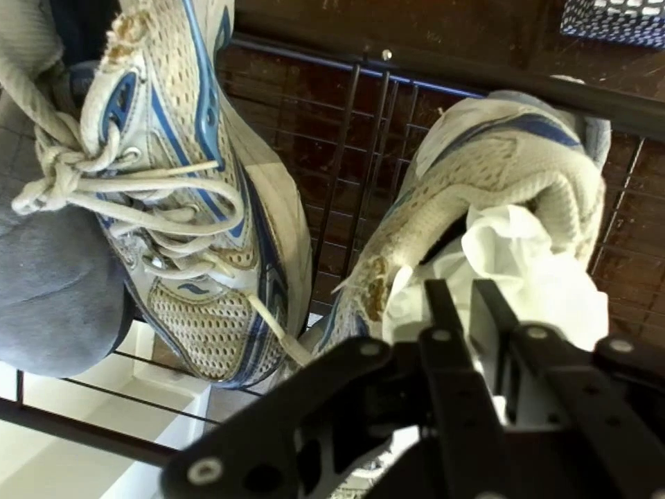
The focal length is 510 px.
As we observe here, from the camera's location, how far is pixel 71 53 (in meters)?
0.23

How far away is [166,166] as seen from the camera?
8.44 inches

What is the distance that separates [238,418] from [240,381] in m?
0.18

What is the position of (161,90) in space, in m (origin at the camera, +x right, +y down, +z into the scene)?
(-0.063, -0.059, 0.193)

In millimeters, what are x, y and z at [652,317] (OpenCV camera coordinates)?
(410, 88, 622)

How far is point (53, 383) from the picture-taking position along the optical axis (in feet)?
4.14

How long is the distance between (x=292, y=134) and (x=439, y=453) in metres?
0.55

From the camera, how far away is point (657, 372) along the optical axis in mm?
105

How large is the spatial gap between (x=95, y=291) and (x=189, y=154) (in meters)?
0.12

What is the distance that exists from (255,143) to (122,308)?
0.434 feet

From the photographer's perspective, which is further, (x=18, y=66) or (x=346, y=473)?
(x=18, y=66)

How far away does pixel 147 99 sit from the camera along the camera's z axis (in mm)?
192

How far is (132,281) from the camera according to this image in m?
0.28

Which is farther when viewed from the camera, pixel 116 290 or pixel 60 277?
pixel 116 290

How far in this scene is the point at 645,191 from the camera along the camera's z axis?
0.57 metres

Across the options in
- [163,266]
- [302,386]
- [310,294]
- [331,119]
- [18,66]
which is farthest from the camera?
[331,119]

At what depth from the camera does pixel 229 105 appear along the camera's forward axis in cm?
25.5

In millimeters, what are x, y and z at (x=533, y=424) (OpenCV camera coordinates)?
(44, 39, 109)

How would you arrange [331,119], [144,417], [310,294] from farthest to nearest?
[144,417] → [331,119] → [310,294]

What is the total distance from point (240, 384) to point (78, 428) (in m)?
0.16

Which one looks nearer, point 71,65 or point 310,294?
point 71,65

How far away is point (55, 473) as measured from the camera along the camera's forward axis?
3.938 ft

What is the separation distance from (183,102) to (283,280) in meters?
0.10
